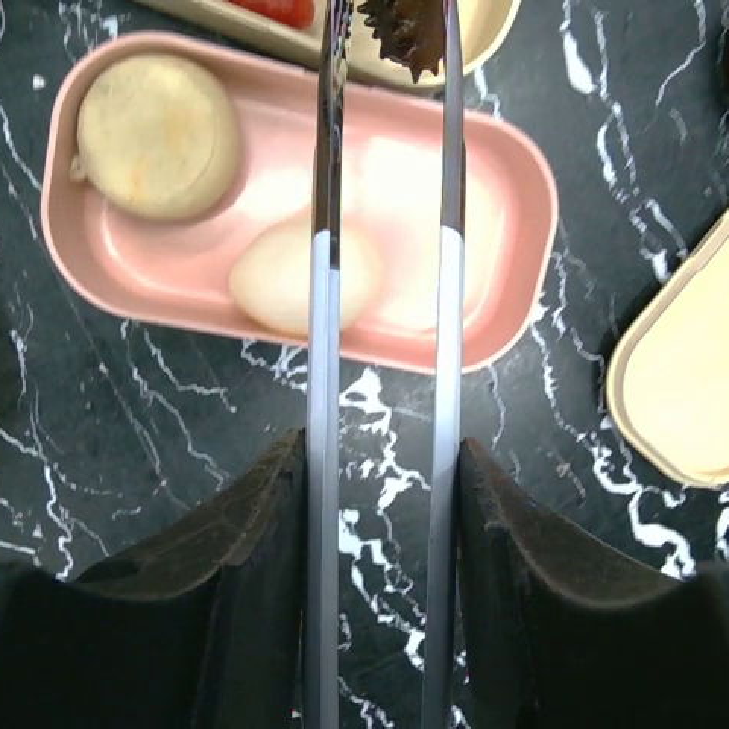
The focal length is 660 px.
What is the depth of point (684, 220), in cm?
31.0
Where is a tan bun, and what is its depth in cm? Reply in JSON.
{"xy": [160, 145], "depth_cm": 23.1}
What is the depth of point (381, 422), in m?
0.310
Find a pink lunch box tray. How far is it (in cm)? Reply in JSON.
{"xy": [142, 266], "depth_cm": 27.4}
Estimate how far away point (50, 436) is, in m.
0.291
